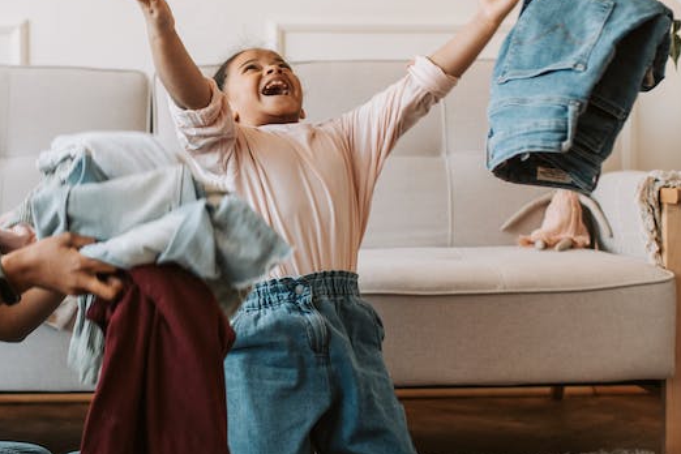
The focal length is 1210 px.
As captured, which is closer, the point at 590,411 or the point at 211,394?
the point at 211,394

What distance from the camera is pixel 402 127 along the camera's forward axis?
2063mm

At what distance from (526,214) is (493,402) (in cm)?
63

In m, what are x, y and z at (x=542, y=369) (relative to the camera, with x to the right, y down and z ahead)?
(0.39, 0.28, 2.40)

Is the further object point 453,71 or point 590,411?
point 590,411

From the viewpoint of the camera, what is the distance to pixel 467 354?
2370 millimetres

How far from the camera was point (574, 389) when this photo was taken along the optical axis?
3.39m

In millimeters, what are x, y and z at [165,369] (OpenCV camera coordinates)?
(-204, 165, 1395)

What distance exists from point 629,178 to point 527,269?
0.40 meters

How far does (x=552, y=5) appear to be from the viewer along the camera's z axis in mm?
1810

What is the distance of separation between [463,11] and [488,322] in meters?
1.29

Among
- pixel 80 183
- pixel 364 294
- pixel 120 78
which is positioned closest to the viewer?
pixel 80 183

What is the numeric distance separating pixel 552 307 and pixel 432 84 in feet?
1.96

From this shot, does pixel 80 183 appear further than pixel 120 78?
No

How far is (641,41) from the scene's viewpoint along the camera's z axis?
1755 millimetres

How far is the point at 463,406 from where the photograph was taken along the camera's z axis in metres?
3.22

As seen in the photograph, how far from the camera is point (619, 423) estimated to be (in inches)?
117

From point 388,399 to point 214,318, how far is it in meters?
0.59

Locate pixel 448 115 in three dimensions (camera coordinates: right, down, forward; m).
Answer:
(0.26, -0.27, 2.98)

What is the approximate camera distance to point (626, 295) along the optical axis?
244cm

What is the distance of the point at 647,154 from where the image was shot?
3.48m

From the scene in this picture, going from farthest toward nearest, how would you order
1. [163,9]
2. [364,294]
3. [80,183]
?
[364,294]
[163,9]
[80,183]

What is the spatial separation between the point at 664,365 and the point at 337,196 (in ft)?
2.91
